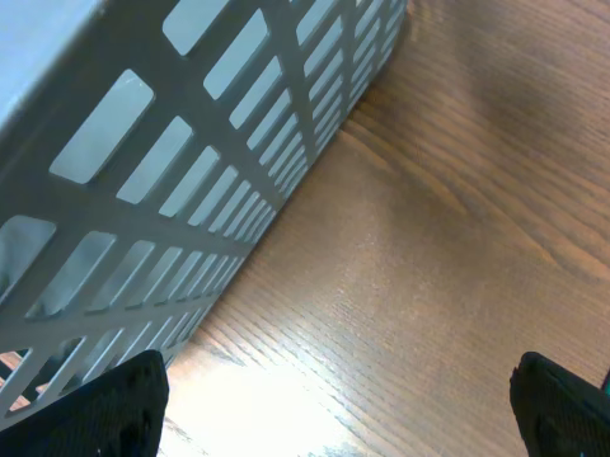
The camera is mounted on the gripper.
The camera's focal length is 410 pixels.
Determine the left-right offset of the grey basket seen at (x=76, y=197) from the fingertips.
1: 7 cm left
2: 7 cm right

1

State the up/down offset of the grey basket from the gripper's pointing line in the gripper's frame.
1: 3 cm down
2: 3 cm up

2

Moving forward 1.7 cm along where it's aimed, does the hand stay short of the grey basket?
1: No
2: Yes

2

